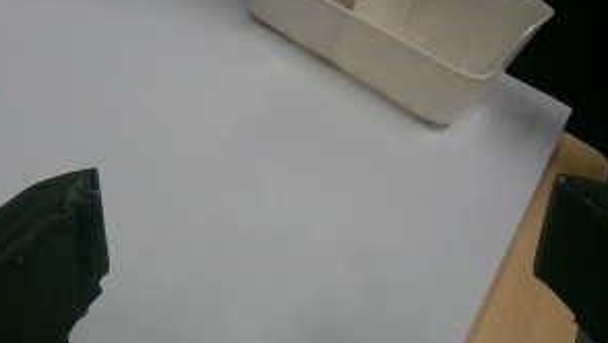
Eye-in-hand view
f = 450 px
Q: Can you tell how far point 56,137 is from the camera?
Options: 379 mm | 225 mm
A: 225 mm
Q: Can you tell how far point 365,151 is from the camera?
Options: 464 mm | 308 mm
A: 308 mm
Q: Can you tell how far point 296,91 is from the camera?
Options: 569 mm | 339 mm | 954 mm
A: 339 mm
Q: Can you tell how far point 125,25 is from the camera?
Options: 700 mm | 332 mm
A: 332 mm
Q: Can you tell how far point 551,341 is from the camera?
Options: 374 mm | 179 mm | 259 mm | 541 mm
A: 259 mm
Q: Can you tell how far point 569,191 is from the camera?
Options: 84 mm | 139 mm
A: 84 mm
